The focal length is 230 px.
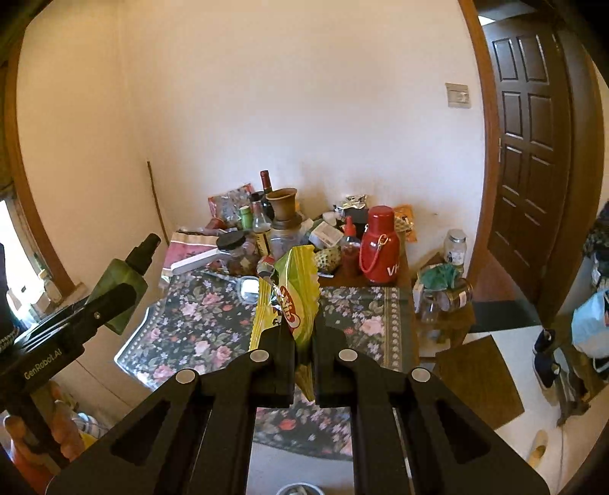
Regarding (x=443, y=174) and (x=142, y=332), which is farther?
(x=443, y=174)

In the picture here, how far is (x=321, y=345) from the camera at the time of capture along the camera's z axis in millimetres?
83

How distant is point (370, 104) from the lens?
0.630 m

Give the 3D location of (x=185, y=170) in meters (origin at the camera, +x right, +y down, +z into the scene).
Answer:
(-0.523, -0.382, 0.959)

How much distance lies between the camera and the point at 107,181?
30.90 inches

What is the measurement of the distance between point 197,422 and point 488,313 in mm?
1671

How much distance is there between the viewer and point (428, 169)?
0.688m

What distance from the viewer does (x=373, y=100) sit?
0.619 meters

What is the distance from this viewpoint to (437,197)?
28.65 inches

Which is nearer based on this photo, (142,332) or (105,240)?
(142,332)

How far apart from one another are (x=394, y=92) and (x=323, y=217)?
19.83 inches

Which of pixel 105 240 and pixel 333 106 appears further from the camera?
pixel 105 240

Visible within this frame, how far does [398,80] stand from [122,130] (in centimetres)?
121.4

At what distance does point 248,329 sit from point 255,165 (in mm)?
620

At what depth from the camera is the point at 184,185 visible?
1.008m

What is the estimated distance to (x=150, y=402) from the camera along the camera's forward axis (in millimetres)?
49

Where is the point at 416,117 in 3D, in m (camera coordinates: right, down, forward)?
(0.390, -0.439, 0.602)

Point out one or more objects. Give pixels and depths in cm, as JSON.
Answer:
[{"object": "yellow-green snack wrapper", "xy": [293, 297], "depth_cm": 9.8}, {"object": "red thermos", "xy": [381, 248], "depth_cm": 51.1}]
